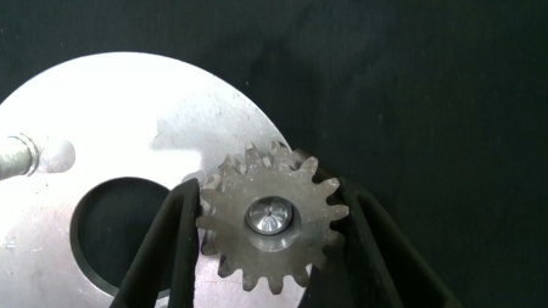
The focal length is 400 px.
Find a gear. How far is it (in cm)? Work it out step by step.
Pixel: (268, 213)
Edges: (226, 275), (314, 158)
Size in the image = √((314 − 226)² + (275 − 158)²) = 146 px
Physical size ≈ 4.0 cm
Distance = focal length × physical size / size in the image = 400 × 4.0 / 146 = 11.0 cm
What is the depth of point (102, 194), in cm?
15.4
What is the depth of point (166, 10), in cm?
13.7
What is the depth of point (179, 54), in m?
0.14
